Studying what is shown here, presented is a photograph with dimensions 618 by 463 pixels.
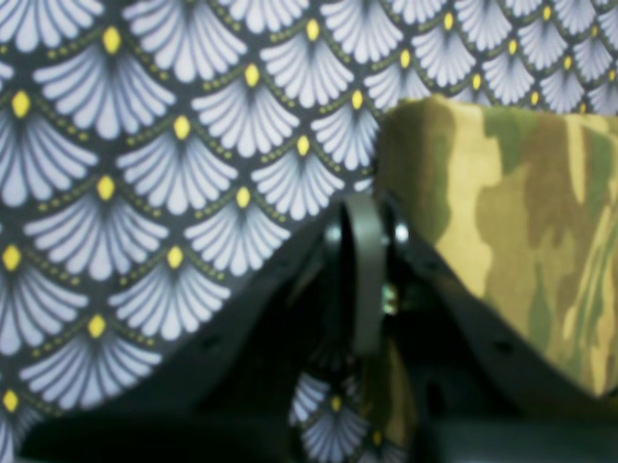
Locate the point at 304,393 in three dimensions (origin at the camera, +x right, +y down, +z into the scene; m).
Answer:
(-0.001, 0.061, 0.132)

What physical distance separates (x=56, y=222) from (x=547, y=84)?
0.202m

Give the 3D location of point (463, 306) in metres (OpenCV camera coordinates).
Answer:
(0.032, 0.016, 0.069)

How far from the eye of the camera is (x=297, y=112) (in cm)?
12.1

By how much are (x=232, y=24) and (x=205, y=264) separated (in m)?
0.075

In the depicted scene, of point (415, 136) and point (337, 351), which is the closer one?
point (415, 136)

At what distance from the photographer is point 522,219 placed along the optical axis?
0.351ft

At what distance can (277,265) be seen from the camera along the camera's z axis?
0.089 metres

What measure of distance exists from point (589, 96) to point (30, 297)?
0.245 meters

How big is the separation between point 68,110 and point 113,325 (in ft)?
0.196

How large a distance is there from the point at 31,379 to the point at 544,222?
0.531 feet

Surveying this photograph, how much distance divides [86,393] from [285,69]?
0.378 feet

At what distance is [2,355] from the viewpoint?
0.333ft

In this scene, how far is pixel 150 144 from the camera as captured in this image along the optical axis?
4.23 inches

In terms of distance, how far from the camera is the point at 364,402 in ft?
0.437

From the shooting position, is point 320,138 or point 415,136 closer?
point 415,136

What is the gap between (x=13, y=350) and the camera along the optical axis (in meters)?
0.102

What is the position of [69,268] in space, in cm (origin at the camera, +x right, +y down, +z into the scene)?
(-6.4, 1.0, 10.4)

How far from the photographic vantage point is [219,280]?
11.7 centimetres

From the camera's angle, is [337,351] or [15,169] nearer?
[15,169]

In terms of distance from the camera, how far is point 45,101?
10.0 cm
